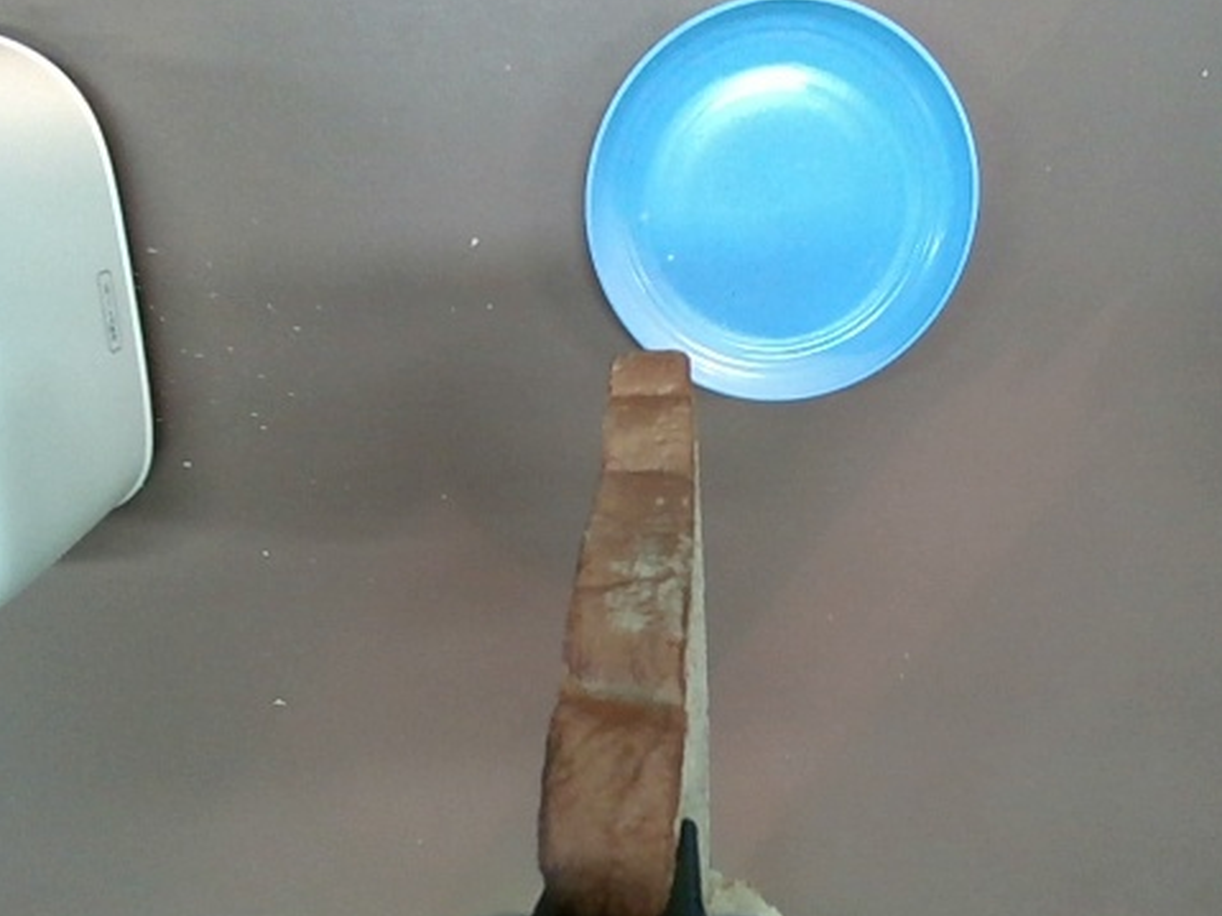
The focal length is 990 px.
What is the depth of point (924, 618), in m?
0.63
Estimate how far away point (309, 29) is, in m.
0.46
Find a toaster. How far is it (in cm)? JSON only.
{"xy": [6, 355], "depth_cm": 37.0}
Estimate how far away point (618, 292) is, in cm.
50.3
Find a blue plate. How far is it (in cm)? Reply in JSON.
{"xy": [781, 172], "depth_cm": 50.1}
